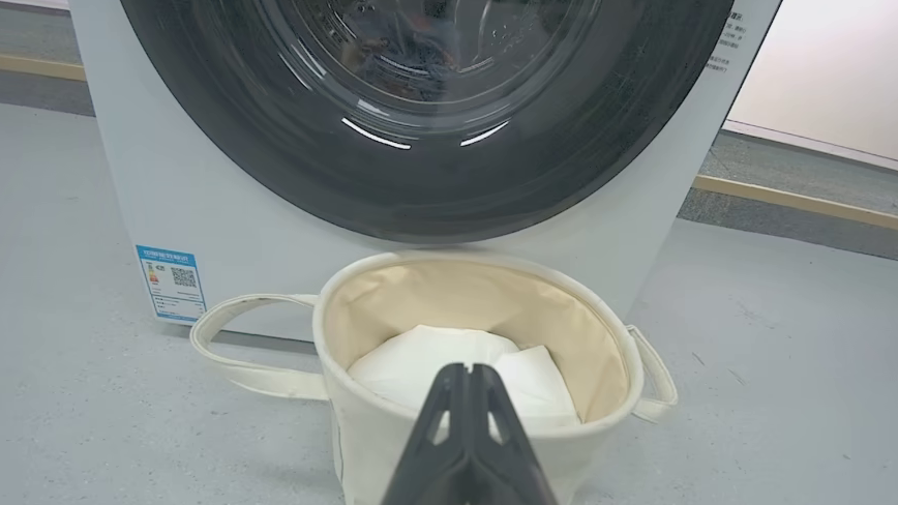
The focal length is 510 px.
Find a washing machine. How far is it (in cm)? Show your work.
Pixel: (359, 109)
Endpoints: (103, 142), (711, 142)
Size in pixels = 711 - 103 = 608 px
True size ≈ 60.2 cm
Distance from the camera = focal length · true size / size in pixels = 510 · 60.2 / 608 = 50.5 cm
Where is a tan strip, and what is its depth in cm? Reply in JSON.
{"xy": [722, 186], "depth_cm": 122.8}
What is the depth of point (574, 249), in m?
0.585
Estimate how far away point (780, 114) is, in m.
1.451
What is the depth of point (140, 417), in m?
0.597
